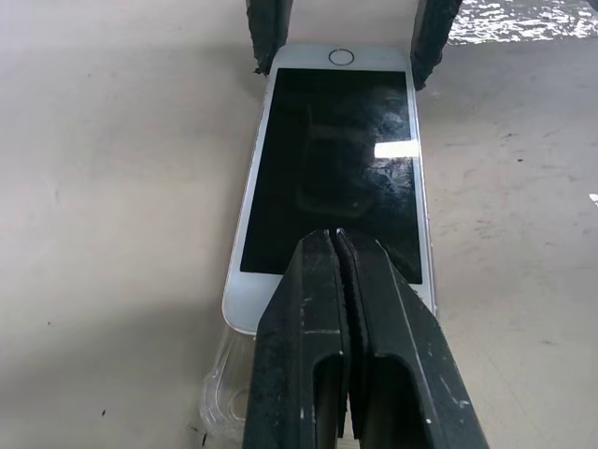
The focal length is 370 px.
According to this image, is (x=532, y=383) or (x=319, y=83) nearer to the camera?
(x=532, y=383)

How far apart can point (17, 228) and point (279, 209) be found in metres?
0.090

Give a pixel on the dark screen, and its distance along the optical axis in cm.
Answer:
[327,159], 12.0 cm

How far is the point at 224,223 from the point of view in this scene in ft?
0.390

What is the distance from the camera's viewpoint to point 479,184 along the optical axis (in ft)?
0.420

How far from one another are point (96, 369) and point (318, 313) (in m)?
0.069

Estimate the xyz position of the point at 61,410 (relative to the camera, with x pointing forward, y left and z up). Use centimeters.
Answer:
(9.0, 5.9, -4.6)

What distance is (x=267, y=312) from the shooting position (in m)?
0.068

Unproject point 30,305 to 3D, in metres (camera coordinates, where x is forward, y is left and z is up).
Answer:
(0.107, 0.079, -0.023)

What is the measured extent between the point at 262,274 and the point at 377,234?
3.5 cm

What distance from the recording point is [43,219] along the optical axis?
4.91 inches

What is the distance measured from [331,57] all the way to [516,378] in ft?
0.413

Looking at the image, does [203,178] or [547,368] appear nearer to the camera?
[547,368]

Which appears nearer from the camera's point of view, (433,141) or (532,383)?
(532,383)

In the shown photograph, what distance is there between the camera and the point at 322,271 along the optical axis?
7.3cm

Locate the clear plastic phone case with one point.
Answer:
(222,394)

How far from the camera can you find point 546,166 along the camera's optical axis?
0.133 meters

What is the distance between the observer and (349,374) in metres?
0.060

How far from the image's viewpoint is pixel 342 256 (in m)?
0.081
